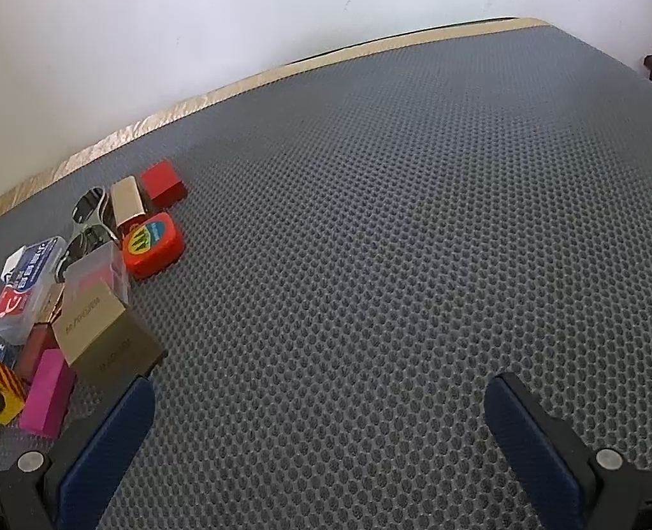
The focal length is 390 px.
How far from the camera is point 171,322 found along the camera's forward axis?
237 millimetres

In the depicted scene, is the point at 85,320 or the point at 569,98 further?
the point at 569,98

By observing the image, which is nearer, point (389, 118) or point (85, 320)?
point (85, 320)

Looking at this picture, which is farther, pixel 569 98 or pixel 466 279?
pixel 569 98

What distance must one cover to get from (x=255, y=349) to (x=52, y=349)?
0.494 ft

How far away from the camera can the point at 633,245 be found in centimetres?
18.3

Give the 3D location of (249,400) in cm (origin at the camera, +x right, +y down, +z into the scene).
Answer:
(-3.9, 6.9, 18.7)

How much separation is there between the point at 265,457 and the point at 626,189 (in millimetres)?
283

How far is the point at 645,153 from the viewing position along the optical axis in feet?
0.746

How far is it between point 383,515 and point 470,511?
0.121 ft

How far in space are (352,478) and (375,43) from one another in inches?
19.66

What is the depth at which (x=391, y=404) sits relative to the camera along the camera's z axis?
0.172 metres

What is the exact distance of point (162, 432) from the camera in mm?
185

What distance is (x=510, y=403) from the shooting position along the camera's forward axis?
0.092m

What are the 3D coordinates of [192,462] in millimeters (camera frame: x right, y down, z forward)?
(-67, 100, 172)

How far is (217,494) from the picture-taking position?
0.159 m

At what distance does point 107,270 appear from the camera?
9.35 inches

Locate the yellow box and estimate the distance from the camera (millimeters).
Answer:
(6, 386), 188 millimeters
